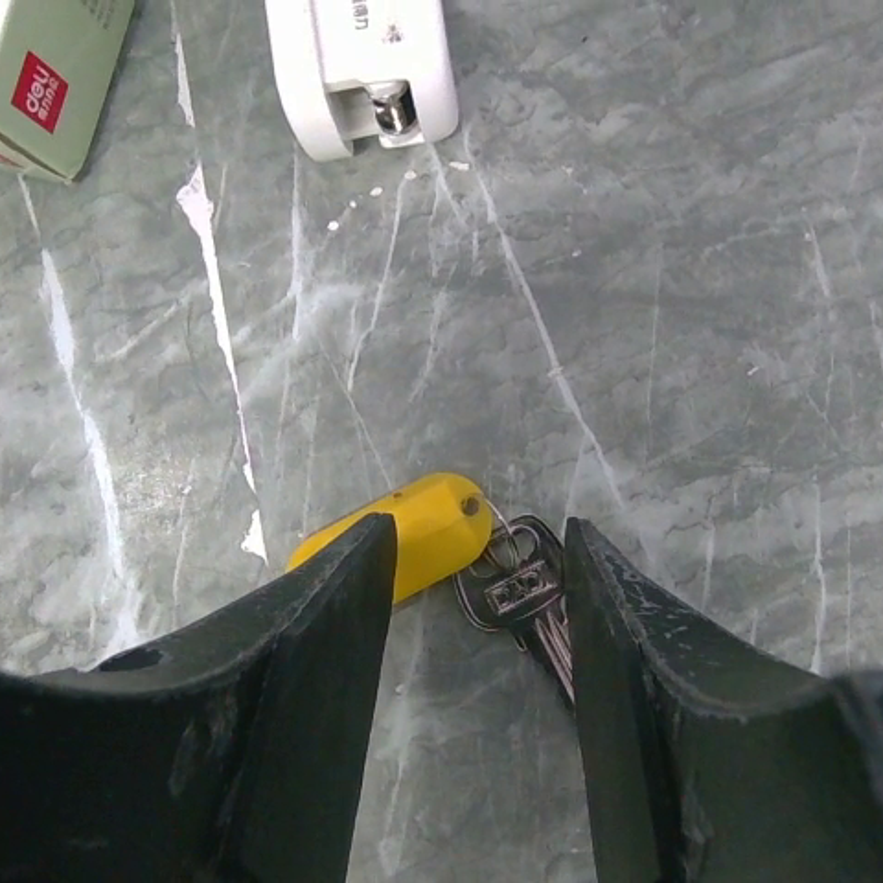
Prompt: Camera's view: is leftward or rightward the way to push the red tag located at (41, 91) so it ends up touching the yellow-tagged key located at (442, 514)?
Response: Rightward.

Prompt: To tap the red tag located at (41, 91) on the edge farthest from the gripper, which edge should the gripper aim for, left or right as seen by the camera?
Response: Left.

